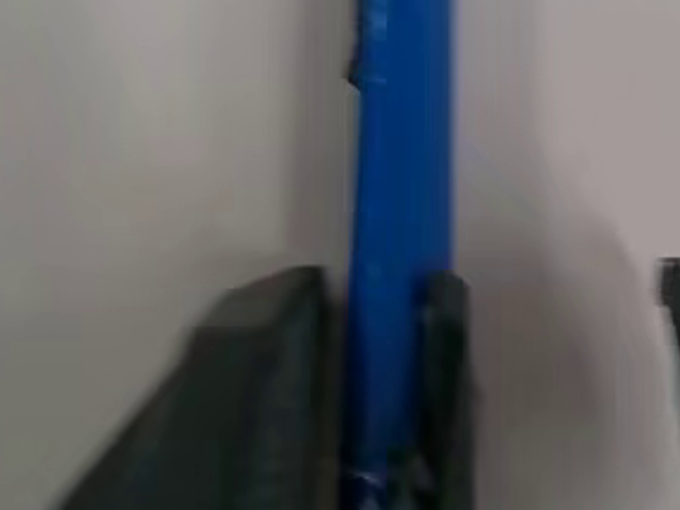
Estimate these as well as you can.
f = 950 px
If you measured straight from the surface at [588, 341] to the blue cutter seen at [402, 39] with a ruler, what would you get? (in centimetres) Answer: 4.0 cm
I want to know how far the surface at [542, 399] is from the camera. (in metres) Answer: 0.100 m
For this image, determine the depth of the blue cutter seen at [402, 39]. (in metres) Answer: 0.104 m
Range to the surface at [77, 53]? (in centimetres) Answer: 11.9 cm
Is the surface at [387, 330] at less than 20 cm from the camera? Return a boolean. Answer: true
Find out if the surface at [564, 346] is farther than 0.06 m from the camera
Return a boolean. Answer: true
